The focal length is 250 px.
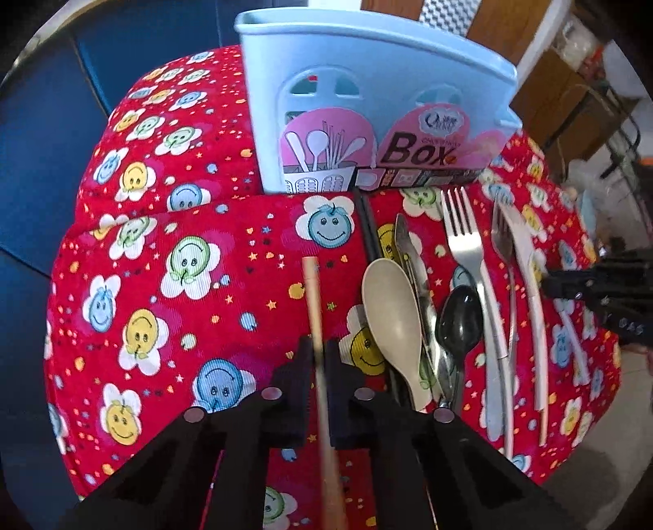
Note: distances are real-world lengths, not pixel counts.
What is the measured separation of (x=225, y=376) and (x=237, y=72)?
31.0cm

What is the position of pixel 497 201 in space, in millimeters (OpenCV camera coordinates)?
(143, -64, 161)

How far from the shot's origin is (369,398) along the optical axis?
0.257ft

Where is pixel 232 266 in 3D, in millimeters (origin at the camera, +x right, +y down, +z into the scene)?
(-49, -7, 135)

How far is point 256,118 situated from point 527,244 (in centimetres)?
20.3

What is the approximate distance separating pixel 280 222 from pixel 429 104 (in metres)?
0.109

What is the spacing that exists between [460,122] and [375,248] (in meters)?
0.096

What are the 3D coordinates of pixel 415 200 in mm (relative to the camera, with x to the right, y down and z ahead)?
(66, -55, 161)

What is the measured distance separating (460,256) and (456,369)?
0.073 meters

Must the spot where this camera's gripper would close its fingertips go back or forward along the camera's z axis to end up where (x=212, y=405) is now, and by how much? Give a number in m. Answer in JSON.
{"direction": "back", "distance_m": 0.019}

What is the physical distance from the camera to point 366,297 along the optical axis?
0.396 feet

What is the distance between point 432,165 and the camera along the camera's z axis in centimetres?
14.6

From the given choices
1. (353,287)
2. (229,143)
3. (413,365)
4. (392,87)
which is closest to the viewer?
(392,87)

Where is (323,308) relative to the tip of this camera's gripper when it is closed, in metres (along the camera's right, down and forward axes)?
(0.002, -0.019, 0.003)

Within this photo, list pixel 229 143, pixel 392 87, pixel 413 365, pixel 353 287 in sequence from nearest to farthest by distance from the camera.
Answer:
pixel 392 87
pixel 413 365
pixel 353 287
pixel 229 143

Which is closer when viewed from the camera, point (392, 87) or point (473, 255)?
point (392, 87)

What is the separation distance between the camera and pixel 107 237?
0.443 ft

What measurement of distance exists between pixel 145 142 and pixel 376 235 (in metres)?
0.217

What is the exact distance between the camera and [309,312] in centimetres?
13.2

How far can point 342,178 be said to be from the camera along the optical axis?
0.493 ft

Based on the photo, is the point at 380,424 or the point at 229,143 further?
the point at 229,143

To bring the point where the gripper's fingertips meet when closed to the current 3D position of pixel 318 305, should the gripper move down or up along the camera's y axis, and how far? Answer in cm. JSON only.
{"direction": "up", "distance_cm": 2.2}

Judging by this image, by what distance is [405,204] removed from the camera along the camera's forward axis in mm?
159

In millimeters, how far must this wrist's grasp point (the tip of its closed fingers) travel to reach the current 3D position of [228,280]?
61

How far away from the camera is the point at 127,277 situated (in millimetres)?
126

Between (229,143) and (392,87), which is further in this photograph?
(229,143)

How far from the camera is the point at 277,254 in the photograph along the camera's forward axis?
141 mm
